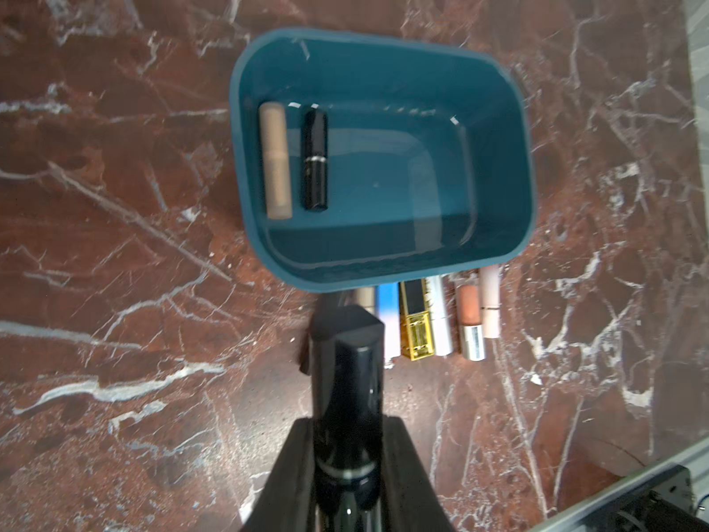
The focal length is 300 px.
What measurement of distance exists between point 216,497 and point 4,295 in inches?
7.73

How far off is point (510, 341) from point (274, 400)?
258 mm

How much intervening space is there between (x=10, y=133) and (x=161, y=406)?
20.1 centimetres

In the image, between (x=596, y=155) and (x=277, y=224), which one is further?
(x=596, y=155)

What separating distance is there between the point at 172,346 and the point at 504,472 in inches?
13.82

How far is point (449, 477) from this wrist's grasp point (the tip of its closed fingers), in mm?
271

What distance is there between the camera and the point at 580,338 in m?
0.375

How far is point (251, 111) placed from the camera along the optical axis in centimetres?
22.6

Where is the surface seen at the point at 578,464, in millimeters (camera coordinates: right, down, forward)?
(269, 223, 364)

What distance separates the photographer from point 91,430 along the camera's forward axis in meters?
0.203

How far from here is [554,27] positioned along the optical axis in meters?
0.379

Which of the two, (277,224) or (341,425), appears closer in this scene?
(341,425)

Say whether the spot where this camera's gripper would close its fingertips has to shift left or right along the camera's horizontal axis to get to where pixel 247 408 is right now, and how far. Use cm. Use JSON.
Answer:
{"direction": "left", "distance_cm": 8.5}

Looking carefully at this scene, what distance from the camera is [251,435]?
238 millimetres

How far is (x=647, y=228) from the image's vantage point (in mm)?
431

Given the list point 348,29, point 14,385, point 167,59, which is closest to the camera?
point 14,385

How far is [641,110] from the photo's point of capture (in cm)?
43.7

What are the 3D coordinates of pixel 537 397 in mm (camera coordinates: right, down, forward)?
(210, 141, 346)

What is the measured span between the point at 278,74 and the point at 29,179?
183 mm

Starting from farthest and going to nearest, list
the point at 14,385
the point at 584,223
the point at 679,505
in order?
1. the point at 679,505
2. the point at 584,223
3. the point at 14,385

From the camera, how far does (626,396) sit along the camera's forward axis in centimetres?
40.0

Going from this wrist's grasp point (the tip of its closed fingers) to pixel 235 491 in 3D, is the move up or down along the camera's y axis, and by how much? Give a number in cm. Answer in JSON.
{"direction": "down", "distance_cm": 11.6}

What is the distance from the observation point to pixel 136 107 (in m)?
0.219

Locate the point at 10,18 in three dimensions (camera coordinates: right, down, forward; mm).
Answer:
(-232, -156, 195)

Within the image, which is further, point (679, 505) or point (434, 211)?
point (679, 505)

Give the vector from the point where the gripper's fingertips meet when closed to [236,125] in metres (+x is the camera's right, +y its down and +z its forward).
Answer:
(-0.070, -0.131, 0.085)

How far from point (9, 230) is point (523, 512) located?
1.691ft
